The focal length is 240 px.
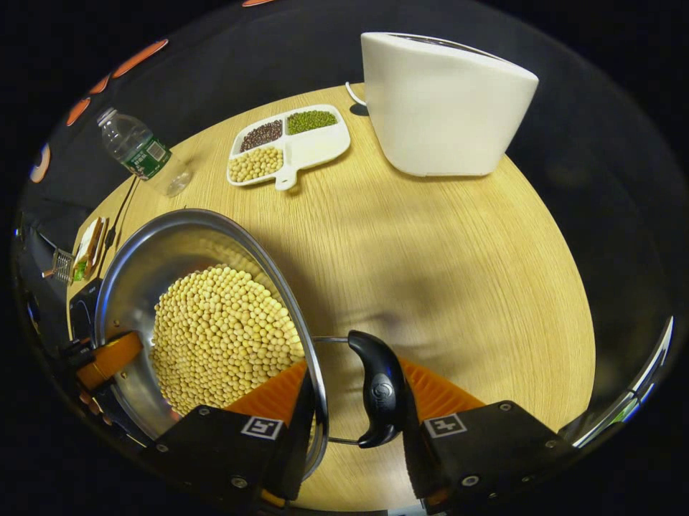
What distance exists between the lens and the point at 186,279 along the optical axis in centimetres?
18.1

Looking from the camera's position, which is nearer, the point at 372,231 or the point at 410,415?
the point at 410,415

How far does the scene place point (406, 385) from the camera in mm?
100

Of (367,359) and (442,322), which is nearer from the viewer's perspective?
(367,359)

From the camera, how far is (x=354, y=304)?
170 mm

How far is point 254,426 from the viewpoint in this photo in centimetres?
5.9

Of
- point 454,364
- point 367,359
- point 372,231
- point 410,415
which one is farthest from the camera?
point 372,231

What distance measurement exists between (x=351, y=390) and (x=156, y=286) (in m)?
0.218

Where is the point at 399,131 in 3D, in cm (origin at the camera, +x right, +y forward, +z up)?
(4.3, 15.4, 11.5)

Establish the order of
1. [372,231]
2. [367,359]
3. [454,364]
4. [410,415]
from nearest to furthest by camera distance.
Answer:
[410,415] → [367,359] → [454,364] → [372,231]

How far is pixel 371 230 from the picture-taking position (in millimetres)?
193

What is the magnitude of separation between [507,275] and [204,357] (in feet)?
0.901

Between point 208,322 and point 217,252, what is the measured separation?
6.9cm

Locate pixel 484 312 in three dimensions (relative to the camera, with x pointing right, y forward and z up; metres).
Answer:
(0.111, 0.153, -0.049)

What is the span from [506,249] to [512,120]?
0.425 ft

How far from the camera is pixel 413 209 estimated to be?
0.645 ft

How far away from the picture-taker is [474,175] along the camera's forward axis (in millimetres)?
188

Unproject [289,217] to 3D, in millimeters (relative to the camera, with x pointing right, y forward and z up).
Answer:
(-52, 209, 43)

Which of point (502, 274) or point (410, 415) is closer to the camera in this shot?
point (410, 415)

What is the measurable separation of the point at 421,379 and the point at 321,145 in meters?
0.262

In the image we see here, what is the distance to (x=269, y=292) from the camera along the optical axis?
0.168 meters

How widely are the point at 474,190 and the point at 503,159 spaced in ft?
0.304

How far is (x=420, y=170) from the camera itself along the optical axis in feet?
0.624
